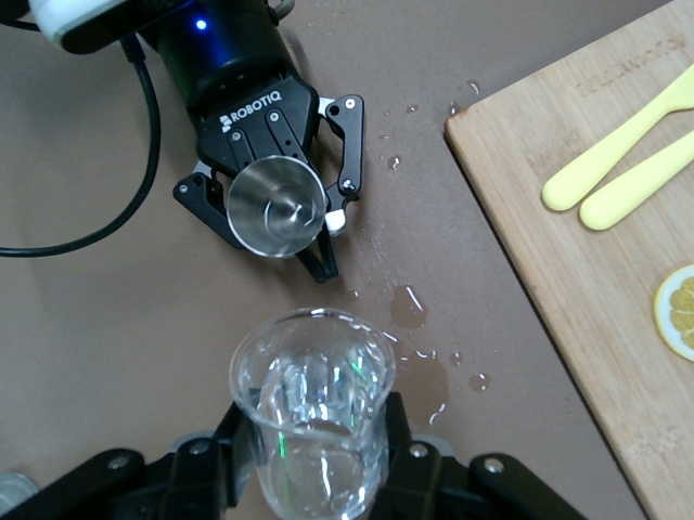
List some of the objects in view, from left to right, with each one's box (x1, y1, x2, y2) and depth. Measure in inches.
- wooden cutting board: [446, 0, 694, 520]; 10.1 in
- yellow-green utensil: [541, 66, 694, 211]; 10.2 in
- yellow-green utensil: [579, 131, 694, 231]; 9.9 in

